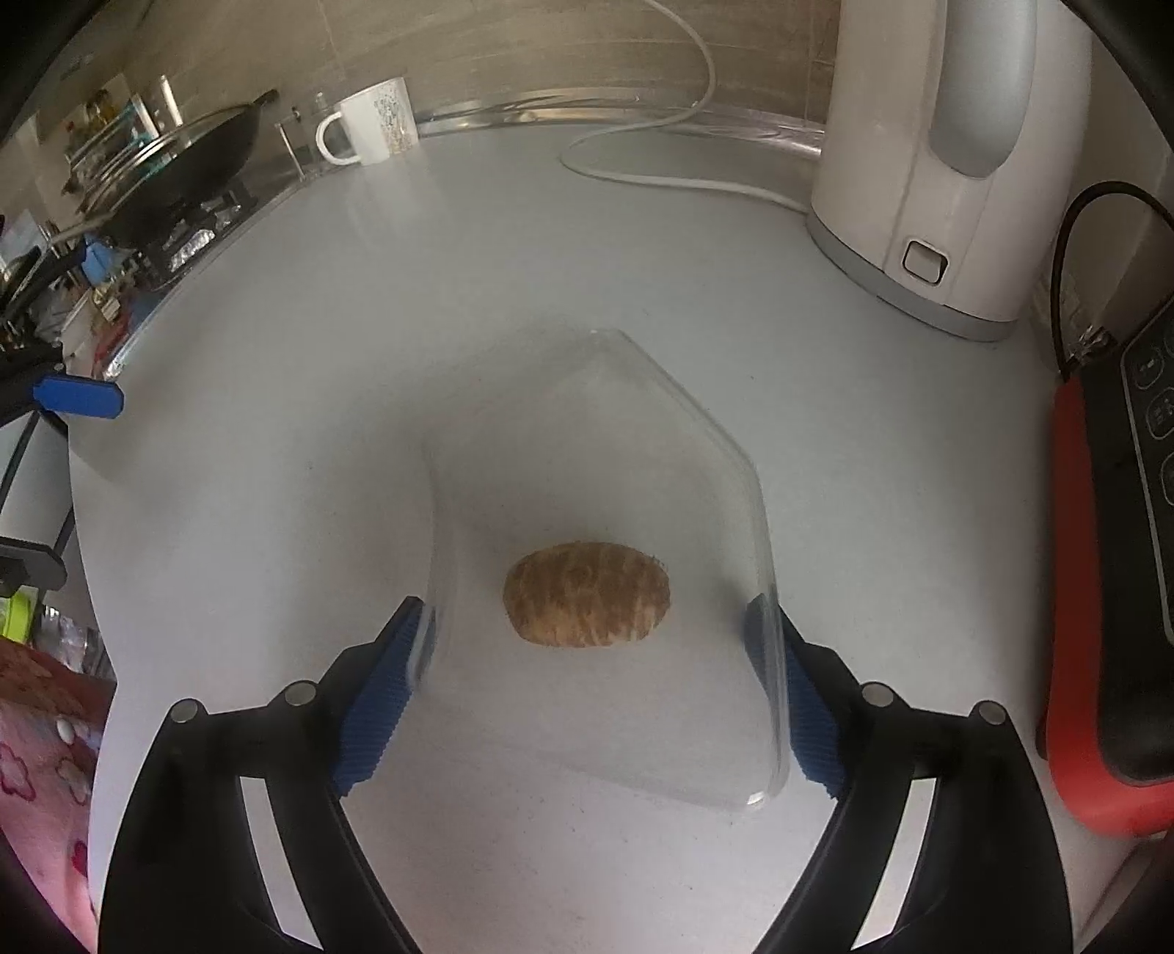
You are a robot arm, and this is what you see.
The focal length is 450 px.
Say how far the white kettle located at (919,197) is from the shell located at (569,594). Somewhere around 209 mm.
Give me the depth of the shell. I'd say 107 mm.
is the shell thinner than 10 mm across Nope.
What is the longest measurement of the shell? That's around 44 mm.
From where this photo was taken, how far away is the white kettle? 123 mm.
